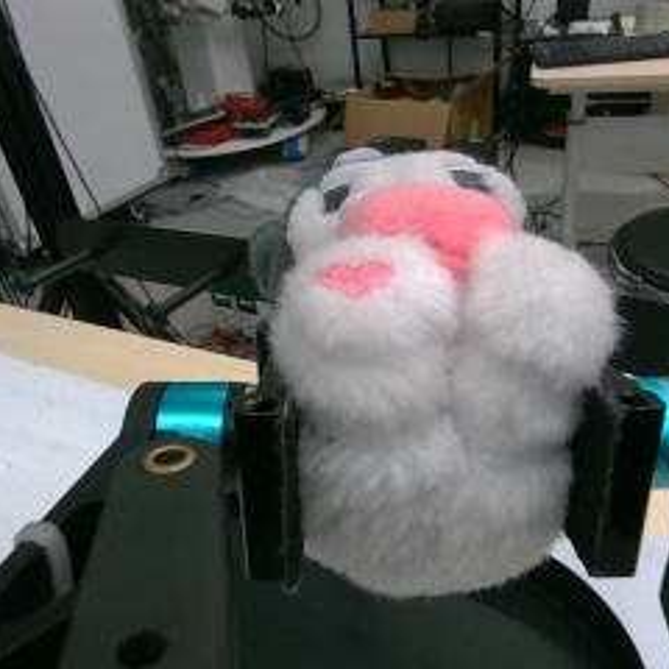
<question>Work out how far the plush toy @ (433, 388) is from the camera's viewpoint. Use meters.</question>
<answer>about 0.076 m</answer>
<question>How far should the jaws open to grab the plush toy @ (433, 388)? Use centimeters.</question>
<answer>about 4.5 cm</answer>
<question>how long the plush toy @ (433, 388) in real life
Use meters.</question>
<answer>about 0.069 m</answer>
